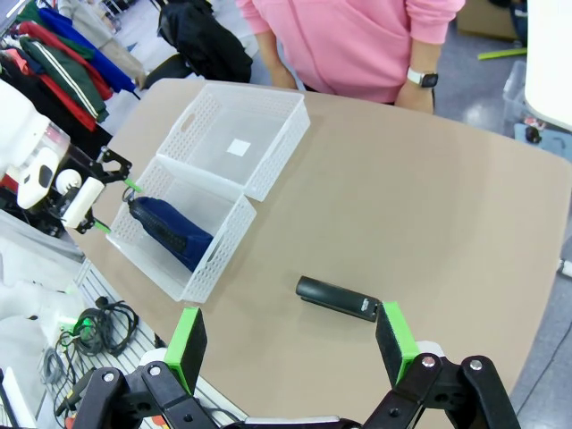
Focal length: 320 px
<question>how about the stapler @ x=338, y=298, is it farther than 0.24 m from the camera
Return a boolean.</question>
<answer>True</answer>
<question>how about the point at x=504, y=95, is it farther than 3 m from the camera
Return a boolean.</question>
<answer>False</answer>
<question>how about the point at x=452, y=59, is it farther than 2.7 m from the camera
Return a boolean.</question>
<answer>False</answer>
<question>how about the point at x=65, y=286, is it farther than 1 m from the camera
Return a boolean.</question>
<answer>True</answer>
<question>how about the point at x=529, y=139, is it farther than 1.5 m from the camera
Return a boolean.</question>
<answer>False</answer>
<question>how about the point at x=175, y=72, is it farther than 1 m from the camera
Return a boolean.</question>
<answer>True</answer>
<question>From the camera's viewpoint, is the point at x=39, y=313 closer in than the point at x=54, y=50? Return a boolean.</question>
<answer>True</answer>
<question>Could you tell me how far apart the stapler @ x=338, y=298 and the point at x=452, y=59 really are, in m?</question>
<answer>approx 1.92 m</answer>
